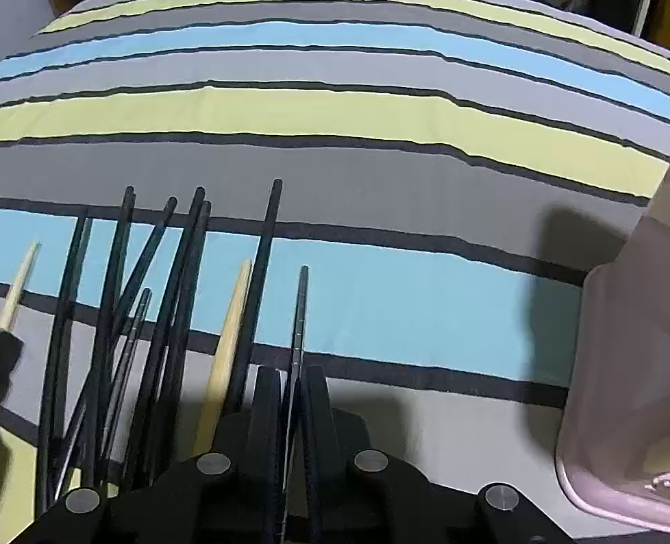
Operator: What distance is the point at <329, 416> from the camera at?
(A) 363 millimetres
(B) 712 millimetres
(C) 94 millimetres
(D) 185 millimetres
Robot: C
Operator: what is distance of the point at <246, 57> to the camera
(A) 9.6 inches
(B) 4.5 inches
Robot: A
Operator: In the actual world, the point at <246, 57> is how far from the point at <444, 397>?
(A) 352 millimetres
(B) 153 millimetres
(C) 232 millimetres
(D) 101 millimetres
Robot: C
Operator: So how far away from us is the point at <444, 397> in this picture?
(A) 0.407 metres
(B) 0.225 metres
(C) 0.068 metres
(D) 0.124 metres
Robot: D
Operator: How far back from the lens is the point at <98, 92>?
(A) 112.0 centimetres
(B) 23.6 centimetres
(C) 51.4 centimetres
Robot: B
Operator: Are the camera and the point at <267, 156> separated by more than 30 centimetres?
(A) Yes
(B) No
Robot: B
